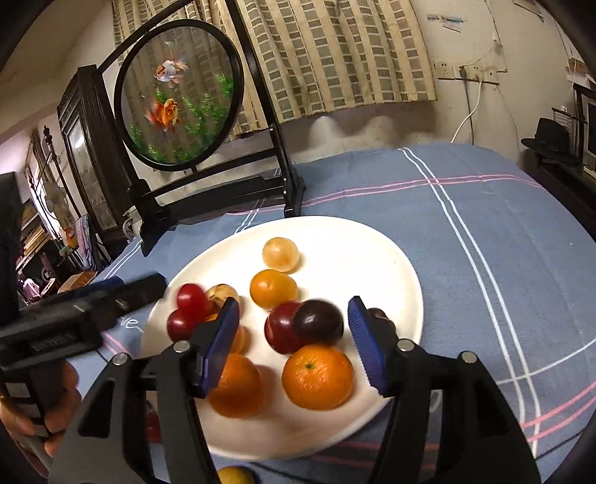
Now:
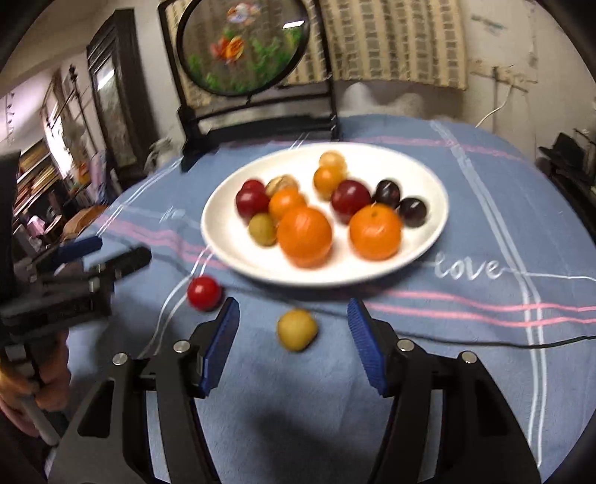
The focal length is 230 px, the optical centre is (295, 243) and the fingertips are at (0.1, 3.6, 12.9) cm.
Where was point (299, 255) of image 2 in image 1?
[232, 408]
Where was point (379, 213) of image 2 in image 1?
[316, 362]
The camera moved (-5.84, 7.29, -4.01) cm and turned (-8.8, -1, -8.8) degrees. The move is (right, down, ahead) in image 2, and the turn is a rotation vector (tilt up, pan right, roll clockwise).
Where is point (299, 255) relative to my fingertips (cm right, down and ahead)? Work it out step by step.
Same point in image 1: (232, 408)
Lens distortion: too large to triangulate
Depth by eye: about 16.8 cm
Right of the camera = (x - centre x) * depth / focal length = (299 - 295) * 16.8 / 230 = 0.3 cm
Down from the camera = (y - centre y) * depth / focal length = (255 - 243) * 16.8 / 230 = 0.9 cm
Offset = (right, down, depth) - fingertips = (0.3, 0.9, 16.8) - (0.1, 3.6, 12.9) = (0.2, -2.7, 3.9) cm
Would closing now pinch that exact spot? no
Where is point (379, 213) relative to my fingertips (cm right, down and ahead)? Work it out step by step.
Same point in image 1: (316, 362)
Lens distortion: too large to triangulate
Depth by eye: about 16.5 cm
Right of the camera: about 6.4 cm
Down from the camera: about -2.3 cm
Offset = (right, down, depth) - fingertips = (6.4, -2.3, 16.5) - (0.1, 3.6, 12.9) = (6.3, -5.9, 3.6) cm
Would closing now pinch that exact spot? no
